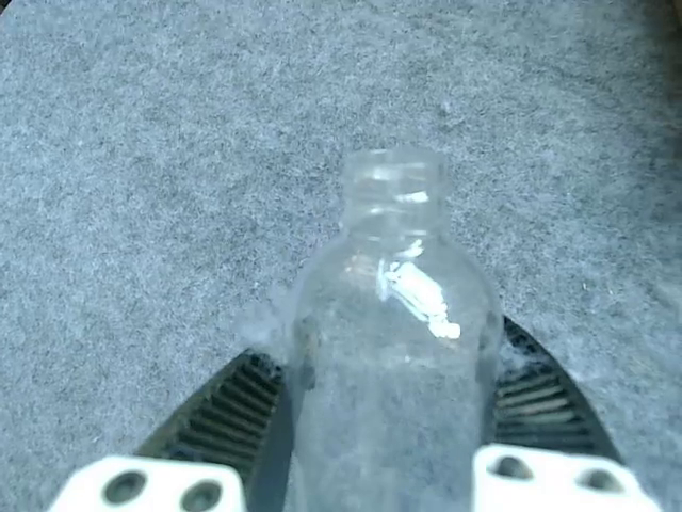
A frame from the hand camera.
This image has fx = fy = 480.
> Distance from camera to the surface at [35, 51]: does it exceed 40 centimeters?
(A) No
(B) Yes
A
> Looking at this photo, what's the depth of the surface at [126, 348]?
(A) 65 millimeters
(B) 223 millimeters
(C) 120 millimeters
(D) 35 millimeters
B
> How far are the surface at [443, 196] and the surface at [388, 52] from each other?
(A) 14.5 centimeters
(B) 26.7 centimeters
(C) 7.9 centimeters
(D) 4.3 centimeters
C
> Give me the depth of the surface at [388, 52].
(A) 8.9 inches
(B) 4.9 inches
A
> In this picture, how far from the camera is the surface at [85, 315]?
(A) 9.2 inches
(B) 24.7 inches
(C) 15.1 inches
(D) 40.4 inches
A
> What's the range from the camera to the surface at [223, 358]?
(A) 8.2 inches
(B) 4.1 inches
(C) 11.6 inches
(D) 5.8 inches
A
